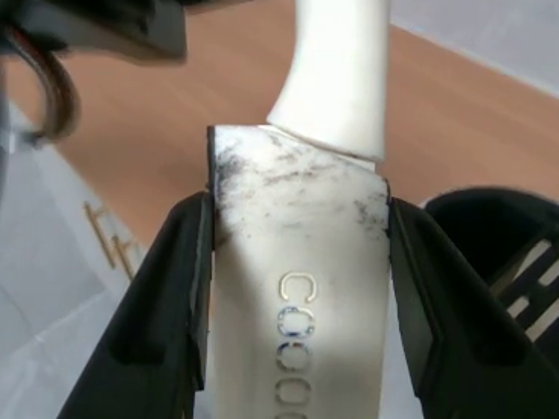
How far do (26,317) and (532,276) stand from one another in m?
1.258

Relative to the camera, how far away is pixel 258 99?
2.606ft

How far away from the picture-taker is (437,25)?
31.15 inches

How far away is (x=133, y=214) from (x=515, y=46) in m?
0.573

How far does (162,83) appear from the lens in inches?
33.13

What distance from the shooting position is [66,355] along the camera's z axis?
133.5 cm

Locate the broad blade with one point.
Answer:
(296,351)

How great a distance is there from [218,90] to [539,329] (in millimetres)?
644

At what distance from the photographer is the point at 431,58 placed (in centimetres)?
82.3

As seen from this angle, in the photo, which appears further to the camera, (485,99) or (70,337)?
(70,337)

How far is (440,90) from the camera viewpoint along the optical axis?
2.522 feet

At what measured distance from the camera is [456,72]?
31.61 inches

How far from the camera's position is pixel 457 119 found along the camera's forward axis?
72.9 centimetres

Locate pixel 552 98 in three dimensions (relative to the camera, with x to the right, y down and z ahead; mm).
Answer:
(397, -162, 746)

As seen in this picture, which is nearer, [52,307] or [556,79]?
[556,79]

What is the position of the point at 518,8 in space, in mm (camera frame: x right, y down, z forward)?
(321, -270, 689)

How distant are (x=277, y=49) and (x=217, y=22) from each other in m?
0.170

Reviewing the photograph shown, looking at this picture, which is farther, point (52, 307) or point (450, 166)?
point (52, 307)
